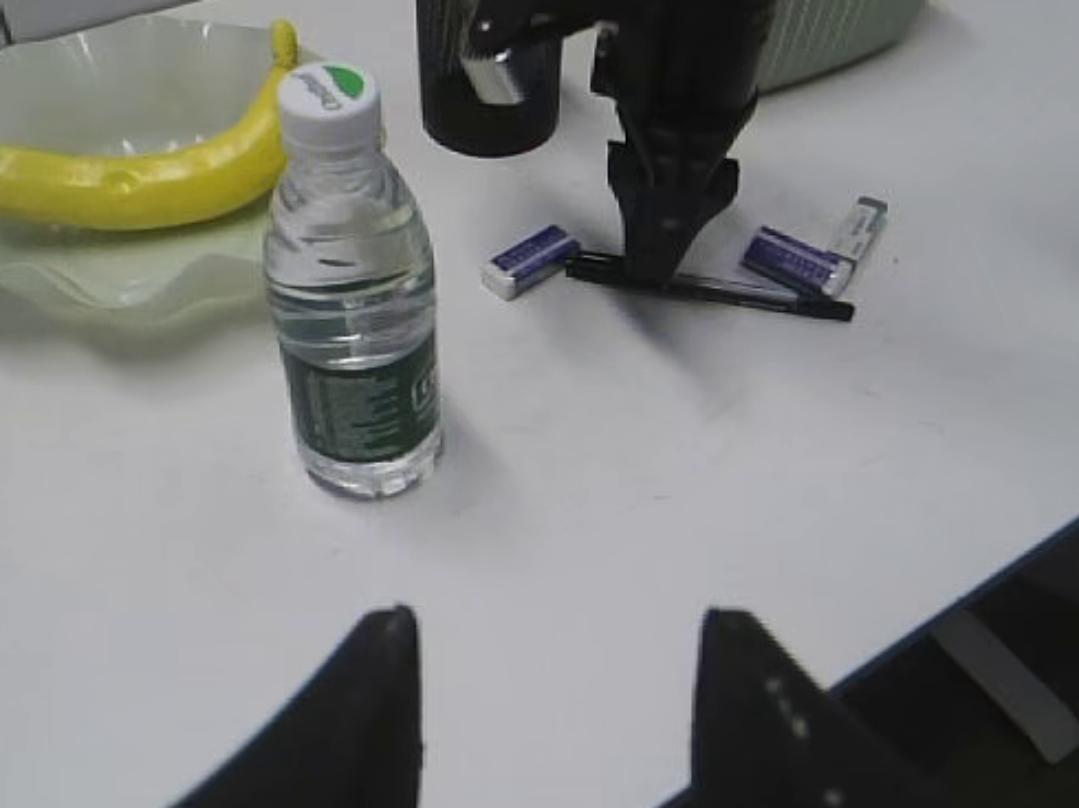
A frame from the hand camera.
1. Is there more horizontal room between the bottle near x=346, y=236 and the left edge of the photo than between it and the right edge?
no
2. Is a small cleared corner of the counter enough for the bottle near x=346, y=236 if it's enough for the white cap near x=327, y=100?
no
3. As a diptych made by cutting this image in two, which panel omits the bottle near x=346, y=236, right or left?
right
4. If you rescaled a life-size picture of the white cap near x=327, y=100 to the real size of the bottle near x=346, y=236, would it get bigger?
yes
5. With x increasing rightward, is the step dx from the white cap near x=327, y=100 to the image centre positive?
yes
